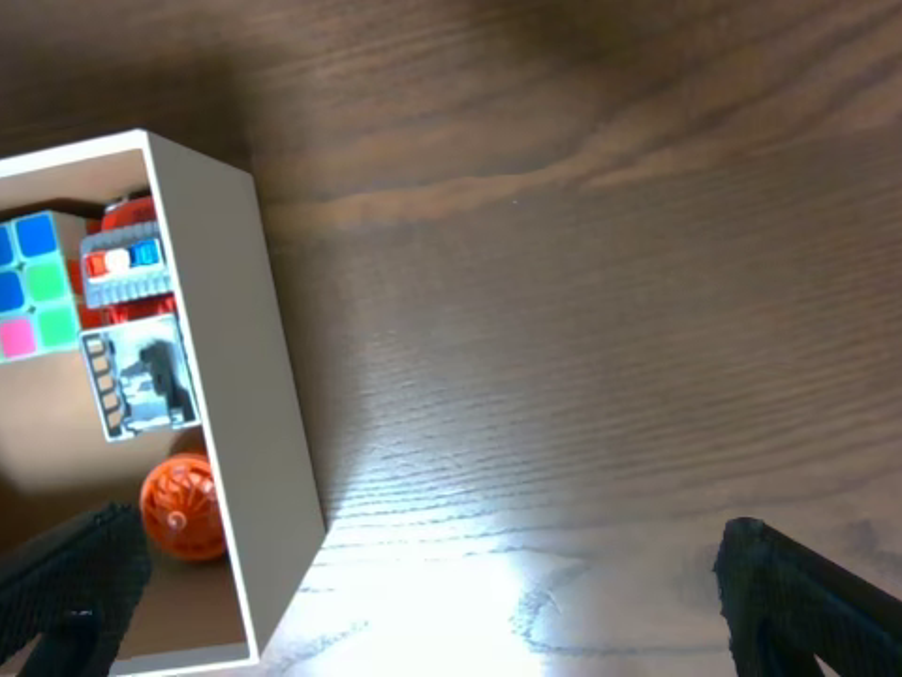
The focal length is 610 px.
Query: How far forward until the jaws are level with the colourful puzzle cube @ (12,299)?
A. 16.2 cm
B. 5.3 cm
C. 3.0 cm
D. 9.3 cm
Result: A
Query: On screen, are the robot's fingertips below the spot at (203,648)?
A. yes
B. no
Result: B
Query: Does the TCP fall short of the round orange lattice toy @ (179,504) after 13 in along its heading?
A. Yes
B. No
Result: B
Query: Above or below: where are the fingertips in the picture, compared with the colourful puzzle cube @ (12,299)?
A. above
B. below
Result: B
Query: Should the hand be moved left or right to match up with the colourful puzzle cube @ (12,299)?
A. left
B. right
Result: A
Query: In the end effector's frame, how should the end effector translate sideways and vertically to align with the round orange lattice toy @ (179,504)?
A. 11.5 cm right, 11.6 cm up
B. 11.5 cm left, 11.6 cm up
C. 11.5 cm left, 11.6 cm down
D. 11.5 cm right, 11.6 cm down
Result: C
